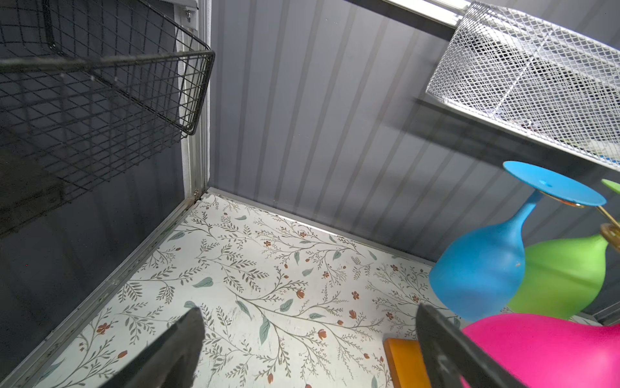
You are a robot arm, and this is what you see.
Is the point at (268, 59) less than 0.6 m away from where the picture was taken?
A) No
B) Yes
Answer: B
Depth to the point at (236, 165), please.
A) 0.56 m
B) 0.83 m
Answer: A
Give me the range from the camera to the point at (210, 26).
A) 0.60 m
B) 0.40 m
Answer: B
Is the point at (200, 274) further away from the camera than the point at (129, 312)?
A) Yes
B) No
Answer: A
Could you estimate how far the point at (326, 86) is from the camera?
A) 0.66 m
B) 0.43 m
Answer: B
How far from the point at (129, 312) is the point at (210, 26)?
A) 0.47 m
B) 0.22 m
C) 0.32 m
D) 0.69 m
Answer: A
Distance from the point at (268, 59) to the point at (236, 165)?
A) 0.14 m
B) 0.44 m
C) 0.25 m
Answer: C
